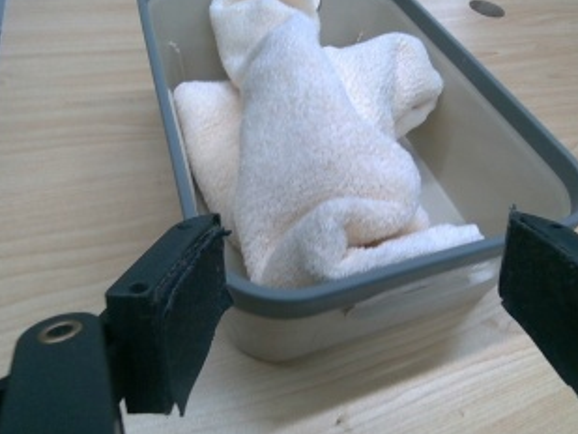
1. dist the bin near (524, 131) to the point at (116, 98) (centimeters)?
Somewhere around 29.7 centimeters.
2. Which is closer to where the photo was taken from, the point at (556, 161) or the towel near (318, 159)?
The towel near (318, 159), I think.
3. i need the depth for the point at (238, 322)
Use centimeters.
It's about 17.9 centimeters away.
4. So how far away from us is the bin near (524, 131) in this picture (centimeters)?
Maybe 21.9 centimeters.
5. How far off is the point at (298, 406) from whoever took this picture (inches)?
The point at (298, 406) sits about 7.9 inches away.
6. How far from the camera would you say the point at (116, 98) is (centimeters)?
Approximately 33.4 centimeters.
